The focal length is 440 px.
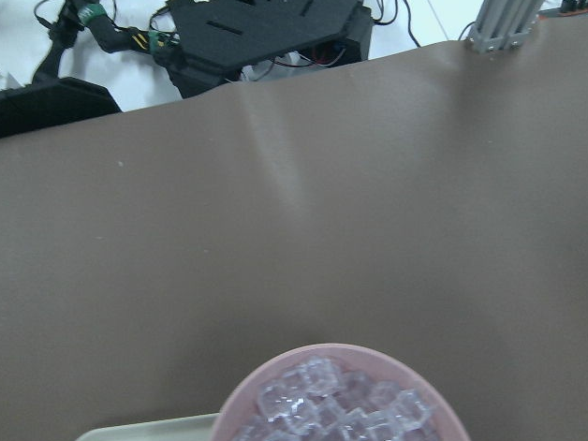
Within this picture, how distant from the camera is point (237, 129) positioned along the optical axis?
0.541 m

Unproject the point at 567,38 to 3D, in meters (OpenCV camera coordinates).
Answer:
(0.363, -0.241, 0.574)

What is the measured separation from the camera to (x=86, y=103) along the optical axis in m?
0.556

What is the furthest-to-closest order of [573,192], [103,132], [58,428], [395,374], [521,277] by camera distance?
[103,132], [573,192], [521,277], [58,428], [395,374]

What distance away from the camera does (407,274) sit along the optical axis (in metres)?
0.461

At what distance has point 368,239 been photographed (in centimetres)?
47.9

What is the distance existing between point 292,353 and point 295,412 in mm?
55

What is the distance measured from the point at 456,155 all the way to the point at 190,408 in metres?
0.400

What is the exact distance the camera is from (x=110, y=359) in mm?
440

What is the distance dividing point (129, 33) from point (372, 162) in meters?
0.460

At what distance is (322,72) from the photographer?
0.569 m

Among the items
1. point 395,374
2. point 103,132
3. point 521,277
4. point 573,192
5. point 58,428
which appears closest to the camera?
point 395,374

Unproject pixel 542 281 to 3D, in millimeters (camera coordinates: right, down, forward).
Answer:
(258, 63, 451)

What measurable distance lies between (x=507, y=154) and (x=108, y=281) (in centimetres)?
47.5

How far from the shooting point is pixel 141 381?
1.411 feet

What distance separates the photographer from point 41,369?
438mm

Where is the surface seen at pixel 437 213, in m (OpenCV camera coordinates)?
(0.160, -0.007, 0.486)

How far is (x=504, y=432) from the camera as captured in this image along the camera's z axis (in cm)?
39.8

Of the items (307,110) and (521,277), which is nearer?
(521,277)

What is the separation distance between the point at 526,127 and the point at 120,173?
0.492 meters

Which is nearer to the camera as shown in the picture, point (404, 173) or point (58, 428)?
point (58, 428)

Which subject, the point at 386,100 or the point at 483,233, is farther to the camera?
the point at 386,100

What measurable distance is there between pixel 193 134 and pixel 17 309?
0.905ft
